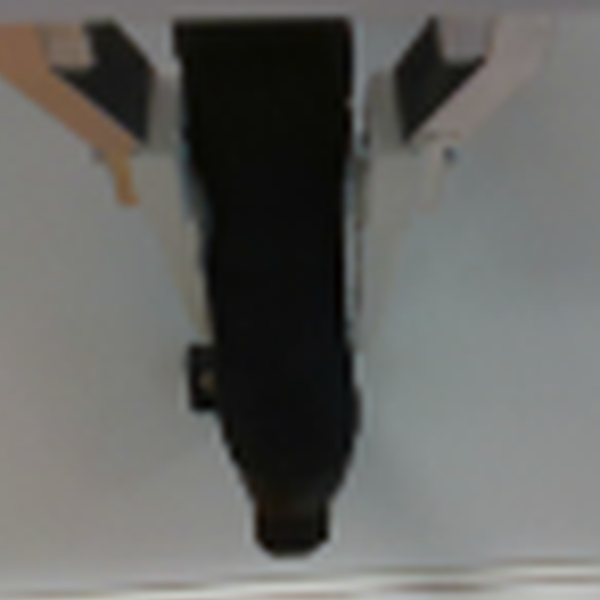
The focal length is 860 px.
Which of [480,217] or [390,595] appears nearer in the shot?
[480,217]

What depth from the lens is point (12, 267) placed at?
393 millimetres

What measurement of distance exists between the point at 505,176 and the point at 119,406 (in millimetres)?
216

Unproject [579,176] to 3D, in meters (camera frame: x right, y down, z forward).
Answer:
(0.125, -0.055, 0.388)

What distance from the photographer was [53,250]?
1.279ft

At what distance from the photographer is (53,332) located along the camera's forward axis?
41.0 cm

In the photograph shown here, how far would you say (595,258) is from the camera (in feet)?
1.334

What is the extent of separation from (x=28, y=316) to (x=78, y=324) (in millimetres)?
23

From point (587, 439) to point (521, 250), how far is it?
117 mm

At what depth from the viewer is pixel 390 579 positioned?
49.0 centimetres

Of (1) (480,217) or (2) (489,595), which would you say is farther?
(2) (489,595)

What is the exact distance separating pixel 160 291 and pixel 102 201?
0.048 metres

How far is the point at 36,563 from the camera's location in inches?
18.71

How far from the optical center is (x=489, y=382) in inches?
17.25

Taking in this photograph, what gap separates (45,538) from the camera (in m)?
0.468

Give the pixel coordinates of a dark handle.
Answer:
[275,283]

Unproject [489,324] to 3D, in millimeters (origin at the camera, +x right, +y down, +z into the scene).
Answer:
(92, 12, 422)
